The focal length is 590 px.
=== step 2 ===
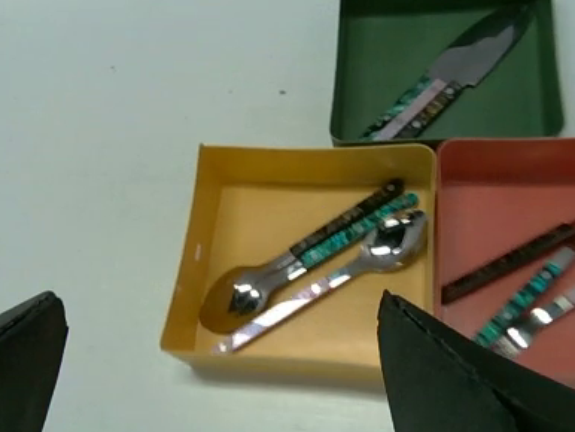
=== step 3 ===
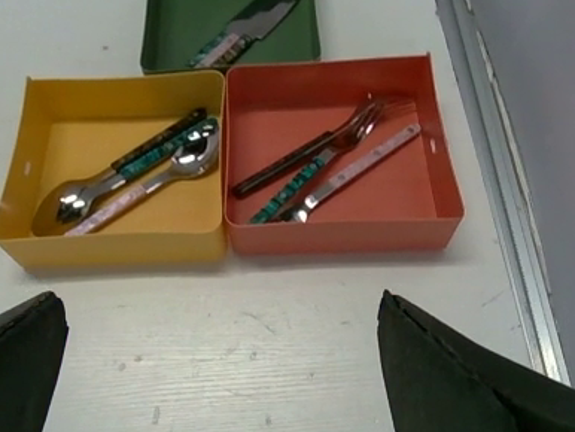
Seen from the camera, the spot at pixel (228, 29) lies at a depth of 682 millimetres.
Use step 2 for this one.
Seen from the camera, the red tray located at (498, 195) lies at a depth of 508 millimetres.
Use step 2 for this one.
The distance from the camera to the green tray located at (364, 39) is 610 millimetres.
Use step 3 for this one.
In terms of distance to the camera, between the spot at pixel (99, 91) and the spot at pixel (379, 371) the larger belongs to the spot at pixel (99, 91).
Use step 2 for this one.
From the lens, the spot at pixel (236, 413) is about 467 millimetres away.
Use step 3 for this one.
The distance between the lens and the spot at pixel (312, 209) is 560 millimetres.
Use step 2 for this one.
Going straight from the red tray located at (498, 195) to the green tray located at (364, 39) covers 217 millimetres.
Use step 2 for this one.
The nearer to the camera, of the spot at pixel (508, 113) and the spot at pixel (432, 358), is the spot at pixel (432, 358).
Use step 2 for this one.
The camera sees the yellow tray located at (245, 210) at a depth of 546 millimetres.
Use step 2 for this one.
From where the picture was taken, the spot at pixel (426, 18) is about 607 millimetres away.
